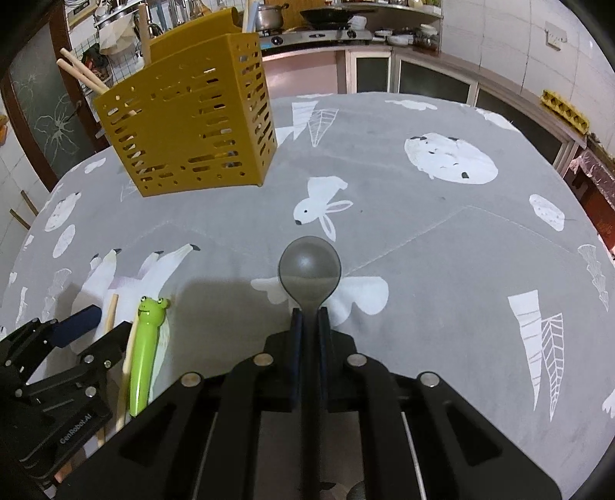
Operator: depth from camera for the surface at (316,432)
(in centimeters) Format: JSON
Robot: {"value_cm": 8.9}
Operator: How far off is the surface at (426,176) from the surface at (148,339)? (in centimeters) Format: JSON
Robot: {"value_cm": 24.5}
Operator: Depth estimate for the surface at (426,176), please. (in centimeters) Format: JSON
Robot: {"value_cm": 18.4}
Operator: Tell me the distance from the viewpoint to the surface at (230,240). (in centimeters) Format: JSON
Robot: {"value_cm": 16.3}
